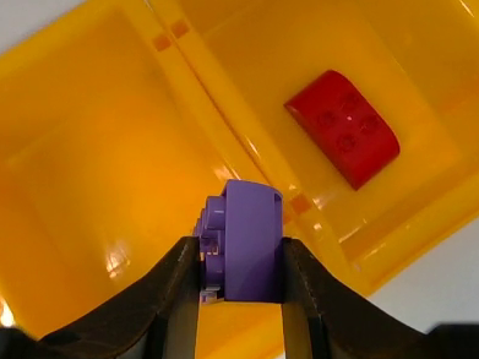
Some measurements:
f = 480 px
Working up from the photo's lower edge, would the red brick near (342, 129) be met later than the purple brick near (246, 237)? yes
With x increasing rightward in the image, would sorting the list [the red brick near (342, 129), the purple brick near (246, 237)] by ascending x leave it unchanged? no
Suppose the lens is sharp at the distance of the purple brick near (246, 237). Is the red brick near (342, 129) blurry from being in front of the focus or behind the focus? behind the focus
If a bug swapped left and right in a detector, which object would it wrongly call the left one, the red brick near (342, 129) or the purple brick near (246, 237)? the red brick
Scanning upward from the bottom edge of the image, which of the red brick near (342, 129) or the purple brick near (246, 237) do you hit first? the purple brick
